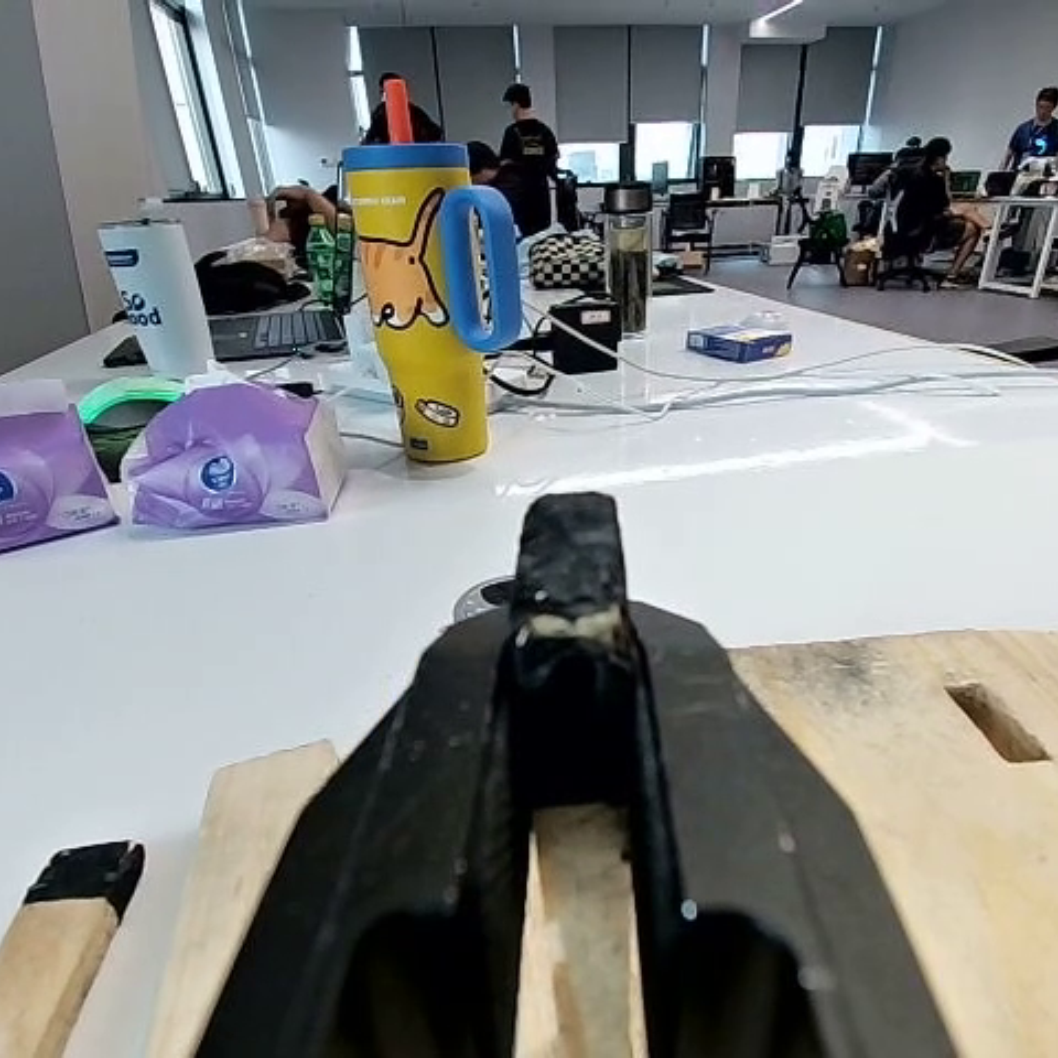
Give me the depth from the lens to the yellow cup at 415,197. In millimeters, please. About 386mm
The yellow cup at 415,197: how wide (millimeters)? About 95mm
